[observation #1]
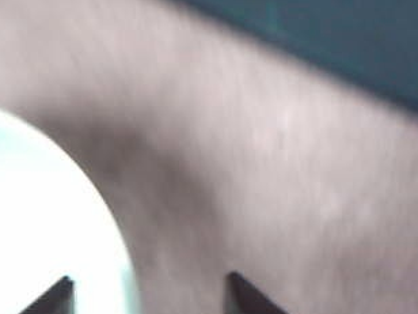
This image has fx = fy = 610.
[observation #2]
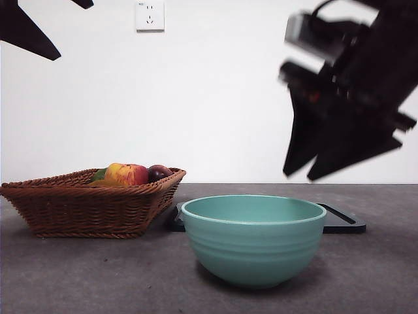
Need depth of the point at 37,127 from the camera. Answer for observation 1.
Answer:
Close to 21.1 cm.
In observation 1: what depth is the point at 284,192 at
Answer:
19.8 cm from the camera.
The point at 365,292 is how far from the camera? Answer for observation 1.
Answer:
Maybe 18.9 cm.
